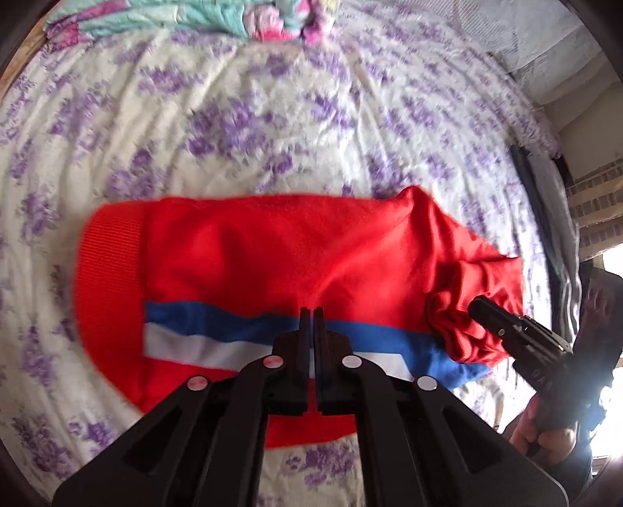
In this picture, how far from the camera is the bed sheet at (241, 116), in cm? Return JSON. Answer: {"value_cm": 15}
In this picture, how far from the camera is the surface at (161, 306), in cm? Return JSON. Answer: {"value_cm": 9}
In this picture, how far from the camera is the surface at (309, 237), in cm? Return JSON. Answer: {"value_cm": 12}
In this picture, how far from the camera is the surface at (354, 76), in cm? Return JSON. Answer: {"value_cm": 23}
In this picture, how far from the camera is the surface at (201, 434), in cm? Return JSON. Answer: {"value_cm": 5}
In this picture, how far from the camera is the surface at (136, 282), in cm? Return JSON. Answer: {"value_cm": 8}
